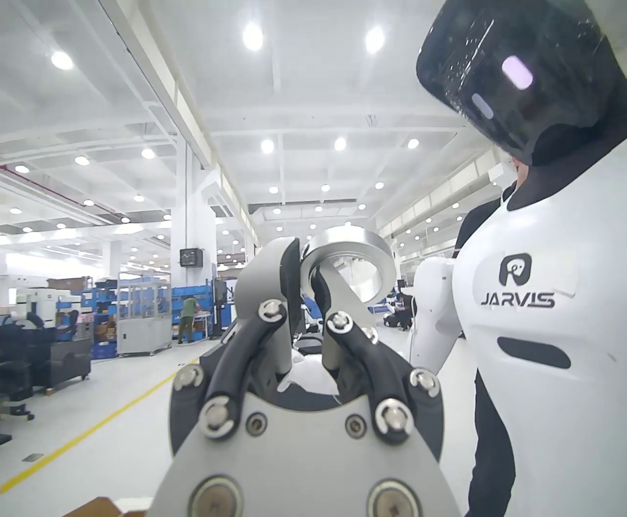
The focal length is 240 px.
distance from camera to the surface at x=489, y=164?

6.4 meters

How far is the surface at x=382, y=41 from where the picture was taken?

3.8 meters

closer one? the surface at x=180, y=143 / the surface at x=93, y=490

The surface at x=93, y=490

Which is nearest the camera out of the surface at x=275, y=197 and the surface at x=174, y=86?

The surface at x=174, y=86

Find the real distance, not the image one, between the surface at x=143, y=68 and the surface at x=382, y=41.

4.0 meters

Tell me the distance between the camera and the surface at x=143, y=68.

3.3 meters

